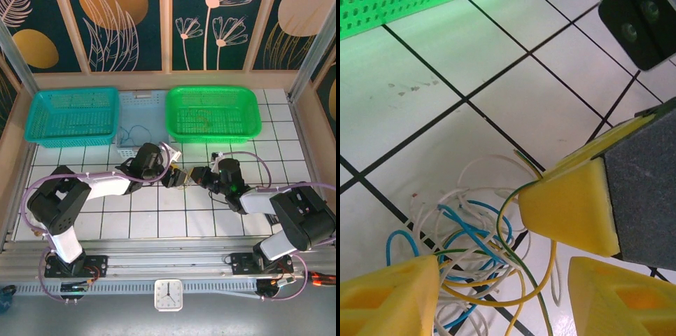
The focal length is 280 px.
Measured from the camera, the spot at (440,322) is 14.6 cm away.
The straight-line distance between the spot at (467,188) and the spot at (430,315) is 10.6 cm.
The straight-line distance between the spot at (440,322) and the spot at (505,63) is 21.4 cm.
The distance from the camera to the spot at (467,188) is 18.5 cm.
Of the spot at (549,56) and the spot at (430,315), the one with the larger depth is the spot at (549,56).
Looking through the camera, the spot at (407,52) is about 21.7 cm away.
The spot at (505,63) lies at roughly 25.7 cm from the camera.
